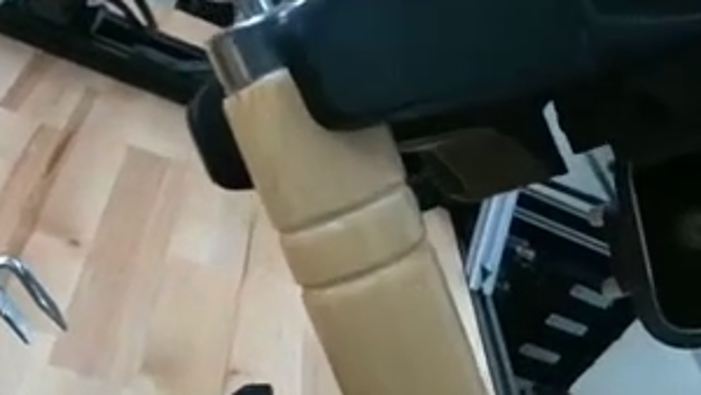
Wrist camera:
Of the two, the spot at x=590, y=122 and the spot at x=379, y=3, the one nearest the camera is the spot at x=379, y=3.
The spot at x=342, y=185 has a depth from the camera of 0.087 meters.
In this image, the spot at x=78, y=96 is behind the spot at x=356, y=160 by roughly 0.466 meters.
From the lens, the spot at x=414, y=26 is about 0.088 meters away.
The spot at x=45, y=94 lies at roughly 0.537 meters from the camera.
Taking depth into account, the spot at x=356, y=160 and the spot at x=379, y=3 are 0.017 meters apart.
